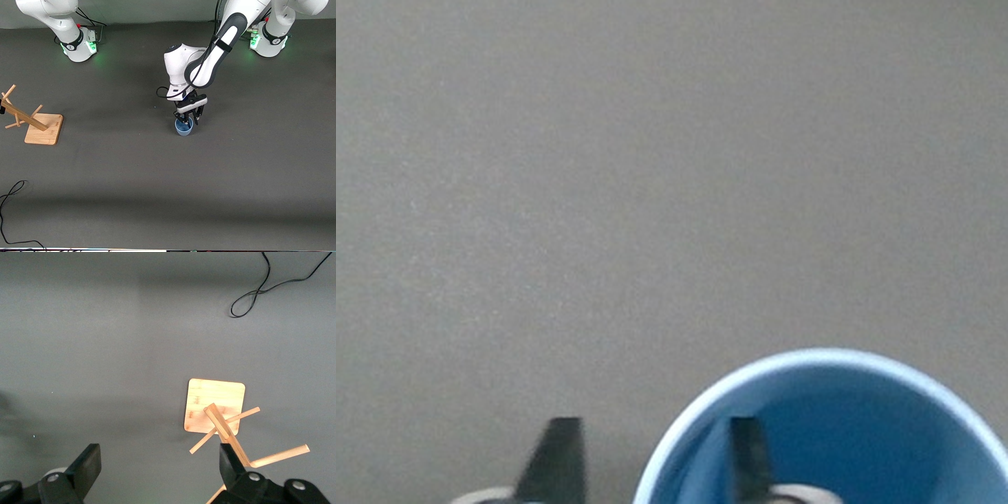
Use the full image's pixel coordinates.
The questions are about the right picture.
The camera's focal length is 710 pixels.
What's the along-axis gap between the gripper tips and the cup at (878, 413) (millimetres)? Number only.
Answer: 28
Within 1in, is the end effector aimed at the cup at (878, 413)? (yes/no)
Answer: no
